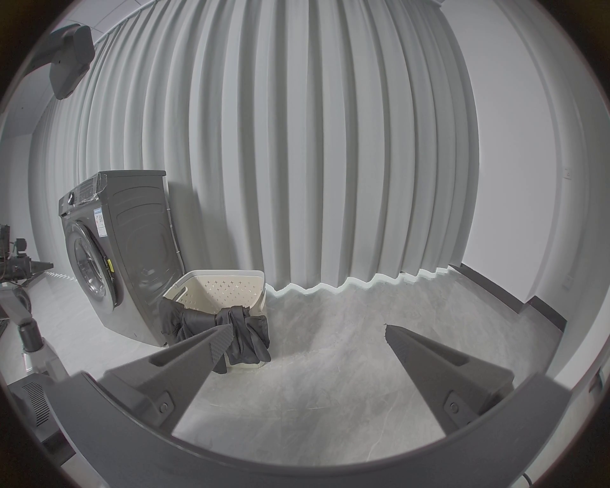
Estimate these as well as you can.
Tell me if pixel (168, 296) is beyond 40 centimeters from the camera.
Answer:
yes
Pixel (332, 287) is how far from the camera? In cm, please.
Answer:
approximately 112.2 centimeters
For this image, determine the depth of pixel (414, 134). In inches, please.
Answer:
approximately 31.5 inches
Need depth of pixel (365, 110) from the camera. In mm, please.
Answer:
approximately 791 millimeters
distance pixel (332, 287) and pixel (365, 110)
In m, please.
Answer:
approximately 1.161 meters
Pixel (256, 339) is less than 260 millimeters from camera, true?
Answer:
no
